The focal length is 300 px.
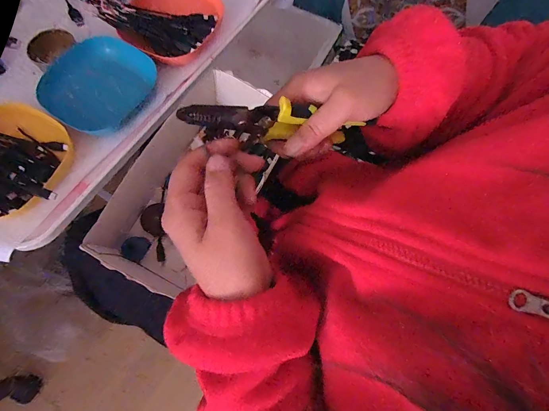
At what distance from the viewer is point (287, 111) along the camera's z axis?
0.758 feet

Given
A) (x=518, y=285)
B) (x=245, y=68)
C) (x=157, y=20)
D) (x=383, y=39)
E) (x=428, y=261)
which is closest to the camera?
(x=518, y=285)

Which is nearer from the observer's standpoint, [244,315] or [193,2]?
[244,315]

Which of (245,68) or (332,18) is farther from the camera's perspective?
(245,68)

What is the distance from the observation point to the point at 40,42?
1.371ft

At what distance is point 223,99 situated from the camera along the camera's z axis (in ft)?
1.418

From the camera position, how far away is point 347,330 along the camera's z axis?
0.794 ft

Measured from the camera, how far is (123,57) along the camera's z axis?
1.342 feet

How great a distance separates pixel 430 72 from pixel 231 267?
0.208 meters

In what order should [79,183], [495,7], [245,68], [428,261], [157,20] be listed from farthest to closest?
[245,68] > [495,7] > [157,20] > [79,183] > [428,261]

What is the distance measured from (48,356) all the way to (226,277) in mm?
822

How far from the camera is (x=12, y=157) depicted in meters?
0.369

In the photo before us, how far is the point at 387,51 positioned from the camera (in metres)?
0.236

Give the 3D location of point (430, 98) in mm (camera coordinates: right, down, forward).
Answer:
(124, -85, 240)

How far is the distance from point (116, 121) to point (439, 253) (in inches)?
16.17

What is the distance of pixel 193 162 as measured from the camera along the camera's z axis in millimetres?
225

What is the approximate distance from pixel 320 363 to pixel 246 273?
0.100 m

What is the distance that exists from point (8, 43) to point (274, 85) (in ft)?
2.511

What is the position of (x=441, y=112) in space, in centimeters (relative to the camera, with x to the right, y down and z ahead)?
(13.6, -7.6, 24.4)

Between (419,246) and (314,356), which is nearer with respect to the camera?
(419,246)

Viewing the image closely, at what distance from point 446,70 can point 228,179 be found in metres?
0.183

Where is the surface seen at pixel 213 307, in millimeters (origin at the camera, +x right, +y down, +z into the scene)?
(-41, 68, 200)

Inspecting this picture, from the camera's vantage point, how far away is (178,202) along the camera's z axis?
0.673 ft
